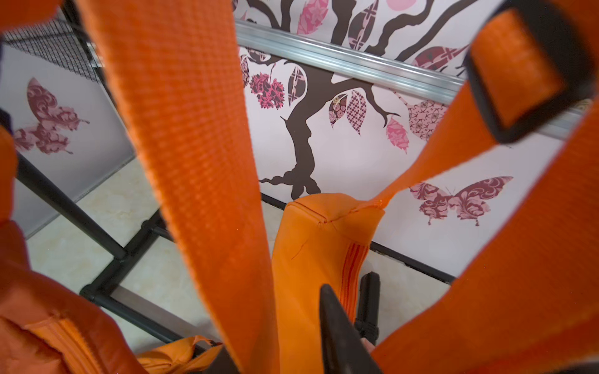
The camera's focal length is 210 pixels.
I want to know how far the spot at <477, 178> is from the camera.
[A] 16.2 inches
[B] 10.4 inches
-> A
am i right that the spot at <89, 113> is further from camera than the spot at <257, 22>
[A] No
[B] Yes
-> B
Range to the spot at <451, 78>?
[A] 7.7 inches
[B] 12.3 inches
-> B
Find the distance between the spot at <123, 250> and the camera.
[A] 8.5 inches
[B] 3.9 inches
[C] 18.4 inches
-> C
I'd like the distance from the camera to the spot at <389, 135>.
[A] 64.1 inches
[B] 16.9 inches
[C] 32.9 inches
[D] 8.6 inches
-> B
What is the depth value of the spot at <360, 325>?
[A] 17.5 inches
[B] 29.9 inches
-> A
Distance of the spot at <451, 78> relative to the spot at <477, 178>?
[A] 8.4 inches
[B] 5.0 inches
-> A
